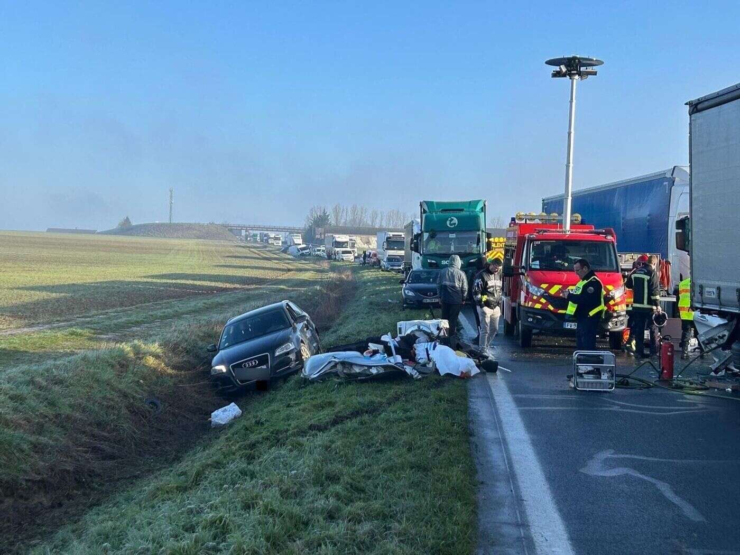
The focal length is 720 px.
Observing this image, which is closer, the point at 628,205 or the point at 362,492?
the point at 362,492

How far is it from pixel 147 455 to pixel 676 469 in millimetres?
6987

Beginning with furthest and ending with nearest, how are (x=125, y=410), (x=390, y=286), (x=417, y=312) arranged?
(x=390, y=286), (x=417, y=312), (x=125, y=410)

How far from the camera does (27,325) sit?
70.6 feet

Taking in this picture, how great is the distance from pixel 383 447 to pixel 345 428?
1.05 meters

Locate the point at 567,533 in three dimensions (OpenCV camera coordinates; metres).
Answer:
(1.43, 1.85, 5.25)

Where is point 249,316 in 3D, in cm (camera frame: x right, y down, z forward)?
(-244, 80, 1471)

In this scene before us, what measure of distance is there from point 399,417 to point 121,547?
12.2 feet

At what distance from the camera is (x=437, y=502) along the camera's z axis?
18.1ft

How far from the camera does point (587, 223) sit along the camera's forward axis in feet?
86.7

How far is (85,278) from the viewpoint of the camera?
147 feet

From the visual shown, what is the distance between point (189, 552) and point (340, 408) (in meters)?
4.55

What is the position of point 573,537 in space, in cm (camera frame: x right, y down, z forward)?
(145, 186, 516)

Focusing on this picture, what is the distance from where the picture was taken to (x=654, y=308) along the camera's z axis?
13680 millimetres

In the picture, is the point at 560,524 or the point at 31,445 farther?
the point at 31,445

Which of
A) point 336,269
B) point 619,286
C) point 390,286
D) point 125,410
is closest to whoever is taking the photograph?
point 125,410

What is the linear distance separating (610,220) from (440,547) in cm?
2065

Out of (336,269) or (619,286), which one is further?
(336,269)

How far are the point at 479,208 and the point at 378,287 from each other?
33.6 ft

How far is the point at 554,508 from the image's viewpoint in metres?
5.77

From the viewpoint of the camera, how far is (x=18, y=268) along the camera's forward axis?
167ft

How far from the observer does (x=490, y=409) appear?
9383 millimetres

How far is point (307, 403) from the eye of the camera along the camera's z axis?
1012 cm
